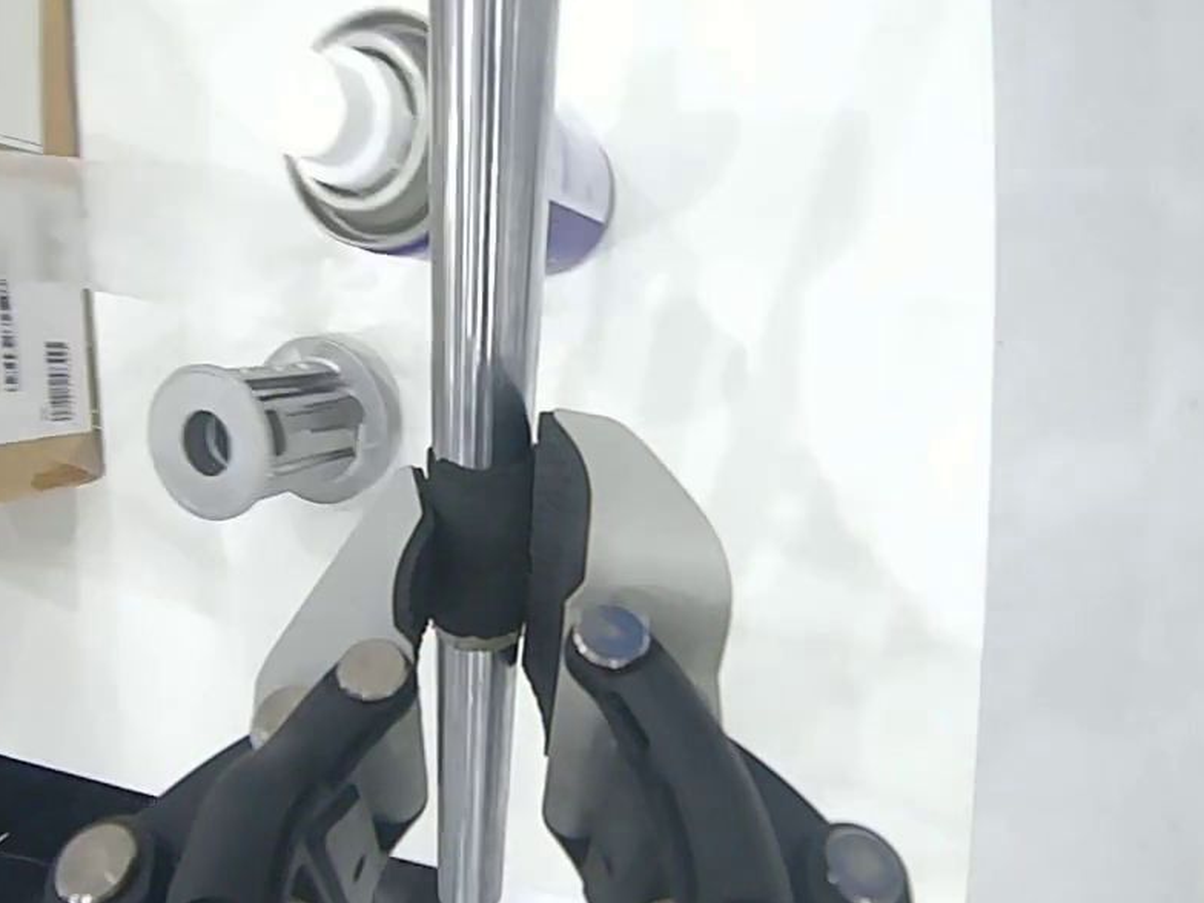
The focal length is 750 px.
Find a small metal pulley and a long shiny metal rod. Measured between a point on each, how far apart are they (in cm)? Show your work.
Small metal pulley: pixel (271, 418), depth: about 21.4 cm
Long shiny metal rod: pixel (489, 13), depth: about 8.1 cm
Difference in the image plane: about 7.8 cm
Depth difference = 21.4 - 8.1 = 13.3 cm
Total distance = sqrt(difference in the image plane^2 + depth difference^2) = sqrt(7.8^2 + 13.3^2) = 15.4 cm
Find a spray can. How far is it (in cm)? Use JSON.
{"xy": [375, 135], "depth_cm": 12.7}
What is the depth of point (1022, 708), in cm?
78.2
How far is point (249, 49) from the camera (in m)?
0.258
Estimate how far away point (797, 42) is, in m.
0.191
